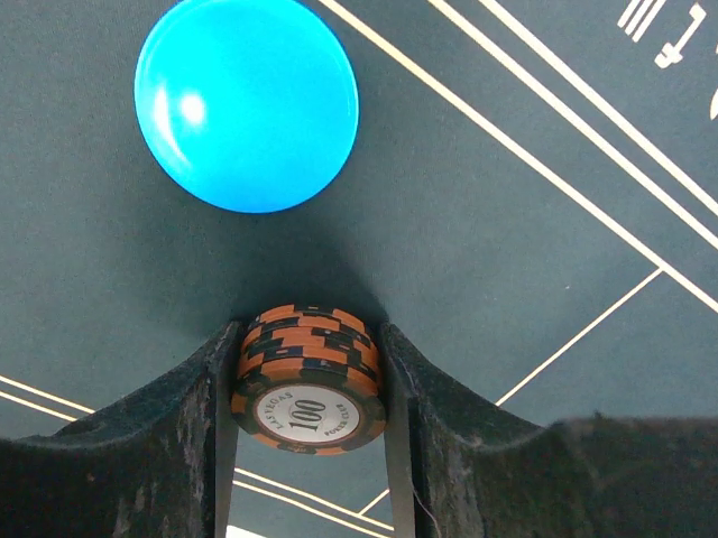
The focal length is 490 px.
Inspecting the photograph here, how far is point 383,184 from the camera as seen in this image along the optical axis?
0.412 feet

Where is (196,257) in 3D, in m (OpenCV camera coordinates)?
(-0.045, -0.003, 0.133)

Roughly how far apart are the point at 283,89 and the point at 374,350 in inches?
2.76

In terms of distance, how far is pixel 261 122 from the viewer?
0.361ft

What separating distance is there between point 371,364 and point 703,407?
136mm

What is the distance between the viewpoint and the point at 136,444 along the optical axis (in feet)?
0.208

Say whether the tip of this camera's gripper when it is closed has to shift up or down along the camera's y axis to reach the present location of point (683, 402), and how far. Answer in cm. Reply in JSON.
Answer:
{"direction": "down", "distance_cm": 2.8}

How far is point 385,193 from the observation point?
12.7cm

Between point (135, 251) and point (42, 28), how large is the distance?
2.23 inches

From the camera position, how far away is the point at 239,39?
0.331 ft

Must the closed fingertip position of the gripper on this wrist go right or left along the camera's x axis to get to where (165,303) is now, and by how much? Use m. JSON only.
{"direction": "left", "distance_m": 0.044}

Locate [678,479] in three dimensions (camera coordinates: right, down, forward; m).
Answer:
(0.021, 0.014, 0.032)

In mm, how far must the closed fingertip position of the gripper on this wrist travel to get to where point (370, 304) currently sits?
19

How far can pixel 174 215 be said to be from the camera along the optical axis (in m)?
0.126

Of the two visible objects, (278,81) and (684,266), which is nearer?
(278,81)

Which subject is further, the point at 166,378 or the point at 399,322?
the point at 399,322

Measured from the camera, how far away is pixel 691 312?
0.156 meters

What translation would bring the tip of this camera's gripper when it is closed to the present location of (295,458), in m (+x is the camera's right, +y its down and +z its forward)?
(-0.011, 0.053, 0.035)

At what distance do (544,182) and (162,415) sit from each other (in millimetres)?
106

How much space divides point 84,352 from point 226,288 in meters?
0.054

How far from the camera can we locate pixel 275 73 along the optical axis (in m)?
0.105

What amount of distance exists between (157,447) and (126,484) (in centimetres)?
1.1

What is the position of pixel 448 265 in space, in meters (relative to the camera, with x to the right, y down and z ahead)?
(0.025, -0.001, 0.140)

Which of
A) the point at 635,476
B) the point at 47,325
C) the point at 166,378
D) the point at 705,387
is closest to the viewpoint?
the point at 635,476

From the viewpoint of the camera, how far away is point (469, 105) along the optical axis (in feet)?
0.382

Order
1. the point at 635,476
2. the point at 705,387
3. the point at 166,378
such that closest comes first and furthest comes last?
1. the point at 635,476
2. the point at 166,378
3. the point at 705,387

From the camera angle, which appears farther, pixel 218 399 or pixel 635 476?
pixel 218 399
